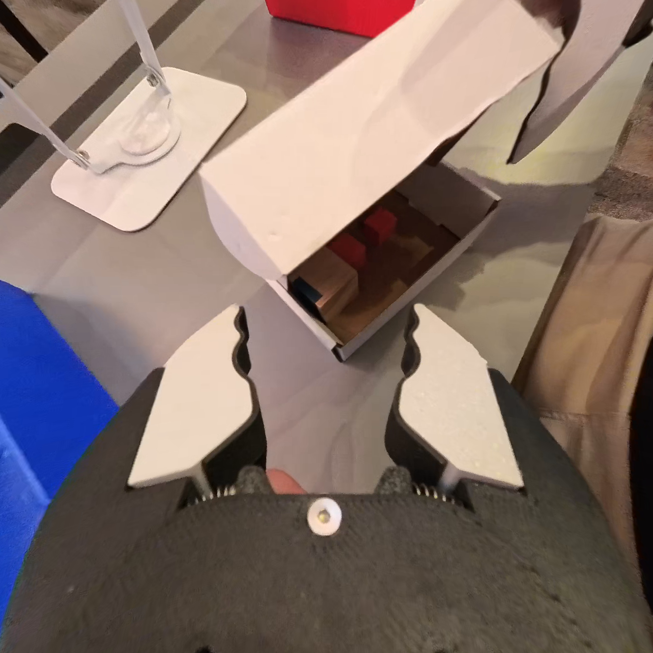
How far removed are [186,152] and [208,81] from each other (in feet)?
0.38

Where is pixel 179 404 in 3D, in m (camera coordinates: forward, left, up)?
(0.075, 0.040, -0.021)

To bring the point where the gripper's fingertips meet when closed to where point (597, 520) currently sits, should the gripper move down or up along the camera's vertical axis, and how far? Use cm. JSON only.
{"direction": "down", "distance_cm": 4.7}

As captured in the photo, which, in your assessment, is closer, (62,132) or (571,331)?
(571,331)

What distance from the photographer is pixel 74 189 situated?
32.2cm

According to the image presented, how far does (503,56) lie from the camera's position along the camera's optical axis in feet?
0.36

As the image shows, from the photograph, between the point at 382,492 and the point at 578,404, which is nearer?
the point at 382,492

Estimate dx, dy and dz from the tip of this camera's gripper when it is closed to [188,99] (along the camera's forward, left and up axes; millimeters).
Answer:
(199, 173, 272)

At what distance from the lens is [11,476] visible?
0.759ft

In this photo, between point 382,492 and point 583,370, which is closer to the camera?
point 382,492

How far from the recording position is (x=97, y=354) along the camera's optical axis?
257 mm

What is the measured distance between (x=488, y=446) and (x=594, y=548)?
2.2 centimetres

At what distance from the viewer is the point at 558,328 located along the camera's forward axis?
0.744ft

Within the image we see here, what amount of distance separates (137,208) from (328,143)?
0.958ft

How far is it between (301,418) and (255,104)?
1.190 feet

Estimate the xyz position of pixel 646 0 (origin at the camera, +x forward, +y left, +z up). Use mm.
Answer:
(117, -137, 139)

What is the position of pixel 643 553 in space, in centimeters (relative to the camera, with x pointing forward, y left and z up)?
(15.6, -18.1, -12.9)

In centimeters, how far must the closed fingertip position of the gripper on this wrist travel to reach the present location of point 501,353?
15.1

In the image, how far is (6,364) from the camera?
174 millimetres

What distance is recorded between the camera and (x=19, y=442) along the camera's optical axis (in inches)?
5.31

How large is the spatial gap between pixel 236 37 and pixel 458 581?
56.3 cm

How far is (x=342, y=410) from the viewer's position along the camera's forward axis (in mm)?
212

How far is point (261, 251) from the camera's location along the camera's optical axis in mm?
102

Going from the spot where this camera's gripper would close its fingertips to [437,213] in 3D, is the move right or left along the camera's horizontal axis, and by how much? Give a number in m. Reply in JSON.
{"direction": "right", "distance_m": 0.095}

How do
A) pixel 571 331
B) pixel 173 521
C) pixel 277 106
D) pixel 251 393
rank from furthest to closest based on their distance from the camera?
pixel 277 106
pixel 571 331
pixel 251 393
pixel 173 521

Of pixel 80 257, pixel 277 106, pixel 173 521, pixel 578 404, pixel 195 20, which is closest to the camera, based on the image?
pixel 173 521

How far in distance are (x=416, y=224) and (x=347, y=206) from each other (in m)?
0.17
